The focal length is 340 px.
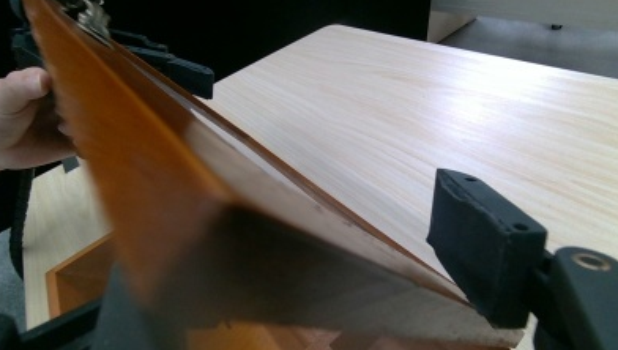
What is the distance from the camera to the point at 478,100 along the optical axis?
40.0cm

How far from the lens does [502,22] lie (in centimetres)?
217.8

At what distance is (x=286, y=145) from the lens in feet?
1.371

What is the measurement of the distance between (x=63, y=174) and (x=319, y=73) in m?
0.405

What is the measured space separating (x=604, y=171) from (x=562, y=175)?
32mm

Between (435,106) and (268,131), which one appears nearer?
(435,106)

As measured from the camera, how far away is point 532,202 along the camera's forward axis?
280 millimetres

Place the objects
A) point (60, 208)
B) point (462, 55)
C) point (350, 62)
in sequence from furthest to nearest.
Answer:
point (350, 62), point (462, 55), point (60, 208)

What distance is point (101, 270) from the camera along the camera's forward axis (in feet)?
0.944

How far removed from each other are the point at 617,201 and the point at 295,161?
0.944ft

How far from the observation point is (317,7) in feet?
3.590

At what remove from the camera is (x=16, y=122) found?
0.284 metres

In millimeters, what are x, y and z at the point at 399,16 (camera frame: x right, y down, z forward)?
(369, -646, 1385)

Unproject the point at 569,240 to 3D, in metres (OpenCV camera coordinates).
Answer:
(0.192, 0.048, 0.249)

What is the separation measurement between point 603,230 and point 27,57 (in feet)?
1.431

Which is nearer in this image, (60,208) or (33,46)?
(33,46)

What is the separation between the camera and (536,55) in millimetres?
1800
